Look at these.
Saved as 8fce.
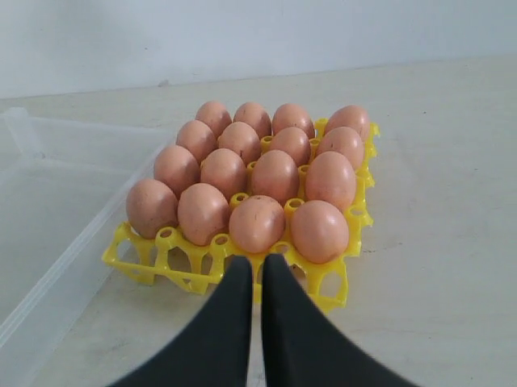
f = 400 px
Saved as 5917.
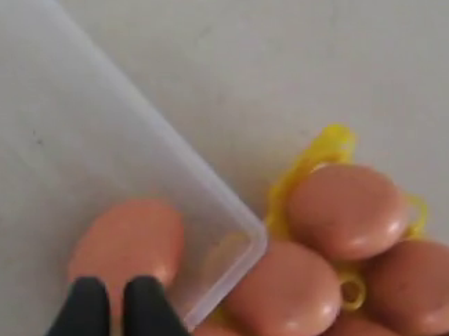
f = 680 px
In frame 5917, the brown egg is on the right.
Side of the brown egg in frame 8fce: left.
